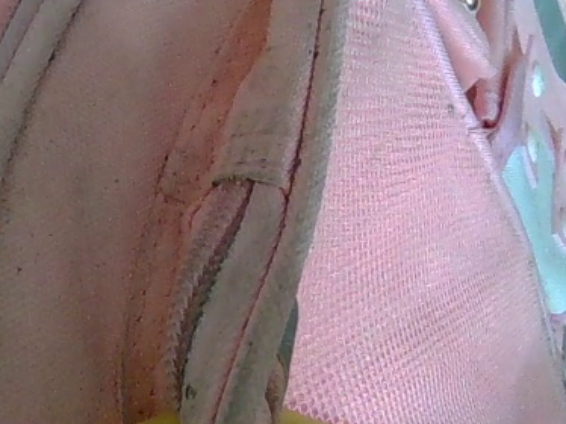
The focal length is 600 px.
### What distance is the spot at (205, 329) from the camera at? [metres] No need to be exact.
Estimated at 0.08 m.

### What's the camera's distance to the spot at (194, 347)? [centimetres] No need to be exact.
Roughly 8 cm.

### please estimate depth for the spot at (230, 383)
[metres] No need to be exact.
Looks like 0.08 m.

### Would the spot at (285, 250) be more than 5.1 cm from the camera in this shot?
yes

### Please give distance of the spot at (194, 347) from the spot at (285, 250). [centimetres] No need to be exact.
~2 cm

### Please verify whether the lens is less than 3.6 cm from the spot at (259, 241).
no

